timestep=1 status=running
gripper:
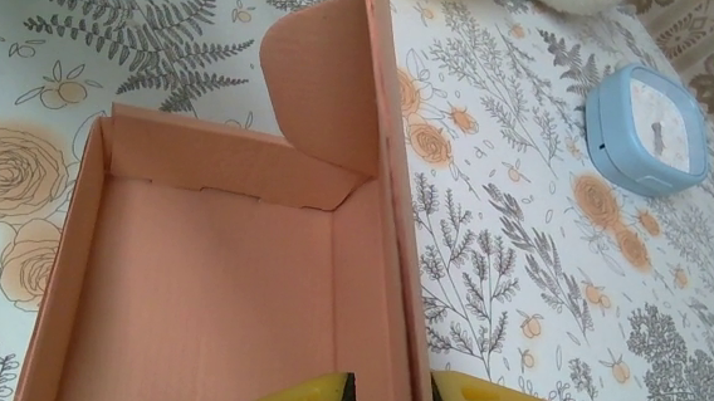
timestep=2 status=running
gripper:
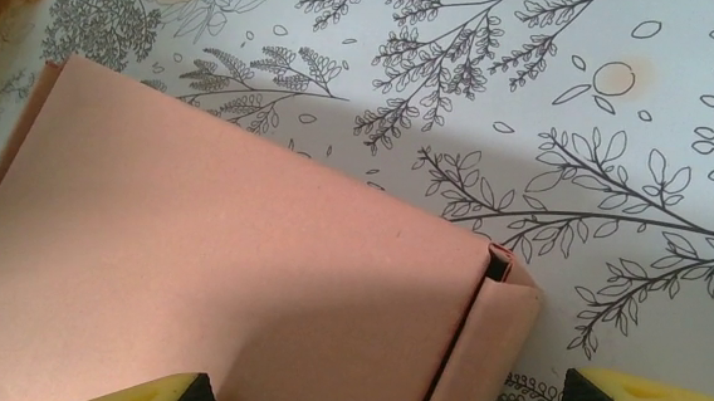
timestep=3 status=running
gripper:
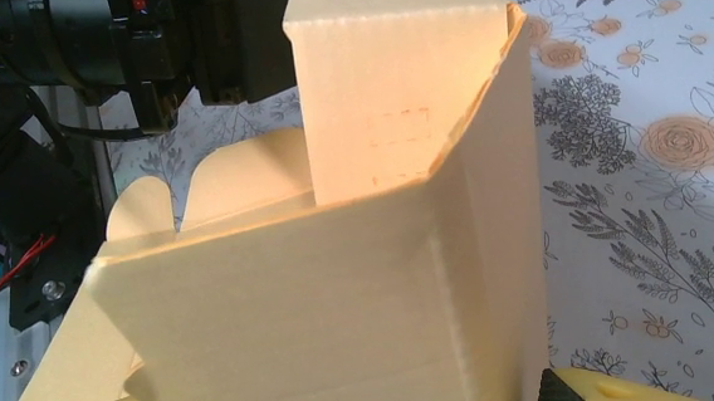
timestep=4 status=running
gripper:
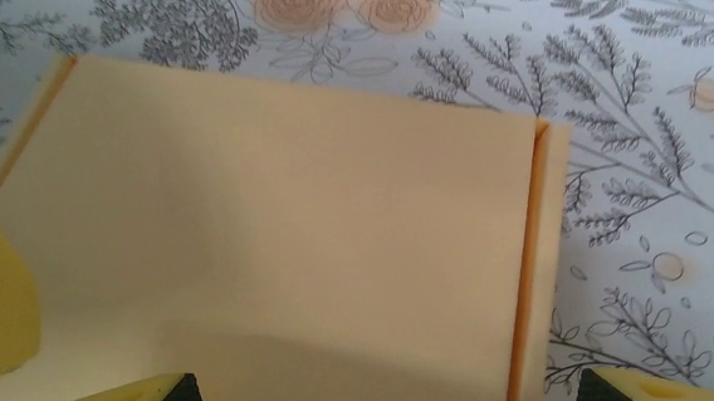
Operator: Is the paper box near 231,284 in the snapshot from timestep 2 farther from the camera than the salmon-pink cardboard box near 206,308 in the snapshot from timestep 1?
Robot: no
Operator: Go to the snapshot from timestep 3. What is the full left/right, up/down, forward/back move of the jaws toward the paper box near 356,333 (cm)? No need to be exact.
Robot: left 0 cm; up 3 cm; back 2 cm
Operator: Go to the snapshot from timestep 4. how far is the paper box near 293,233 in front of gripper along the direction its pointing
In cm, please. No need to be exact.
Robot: 4 cm
